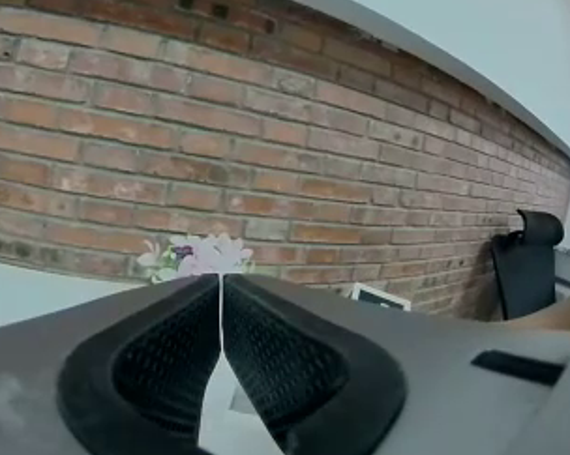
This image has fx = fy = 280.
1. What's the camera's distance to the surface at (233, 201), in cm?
62.2 centimeters
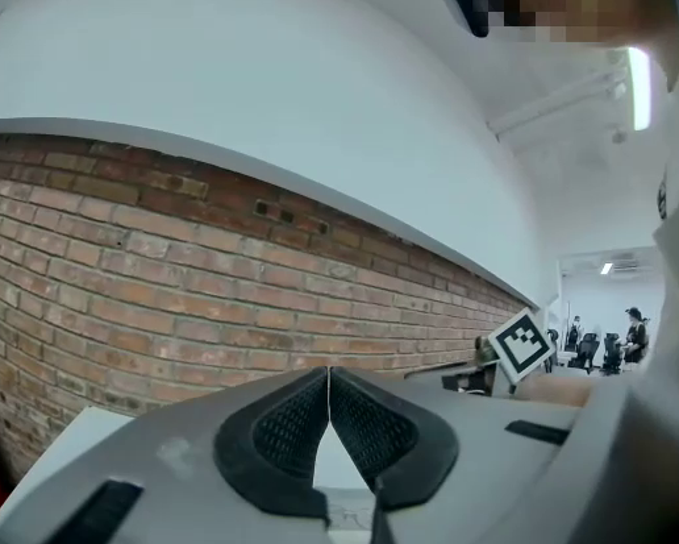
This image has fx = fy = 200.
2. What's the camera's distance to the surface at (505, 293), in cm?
145.9 centimeters
